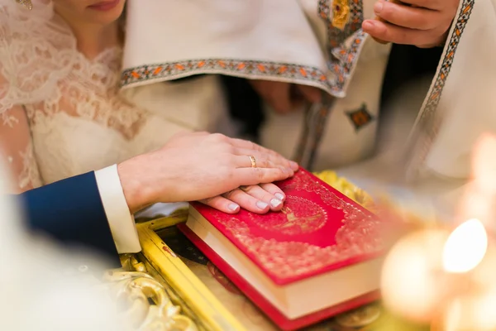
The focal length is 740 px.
Prompt: How long is the red book cover near [302, 232] at its longest point (centimeters)? Answer in JSON.
Response: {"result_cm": 19.6}

Prompt: Please compute the straight-line distance between the white shirt cuff near [117, 211] and the red book cover near [302, 232]. Use centimeters. Answer in JSON.
Response: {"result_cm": 20.6}

